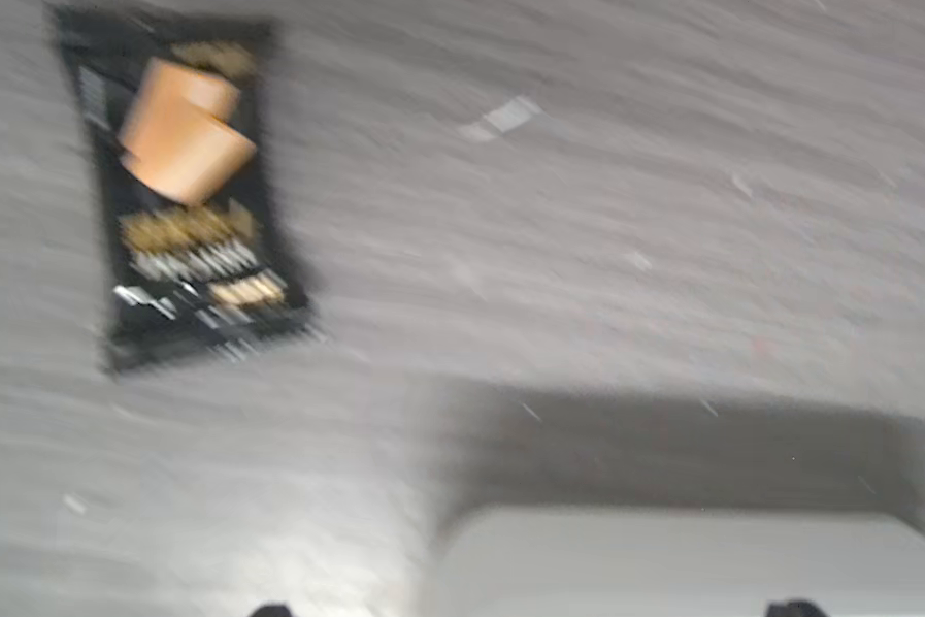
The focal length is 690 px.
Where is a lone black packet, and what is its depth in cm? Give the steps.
Pixel: (182, 183)
Edges: (161, 12), (206, 353)
Apparent size = √((206 - 161)² + (353 - 12)²) = 344 px
True size ≈ 8.9 cm
Distance from the camera = focal length · true size / apparent size = 690 · 8.9 / 344 = 17.9 cm
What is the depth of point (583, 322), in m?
0.221
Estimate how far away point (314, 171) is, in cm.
20.2
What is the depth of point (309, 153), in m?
0.202
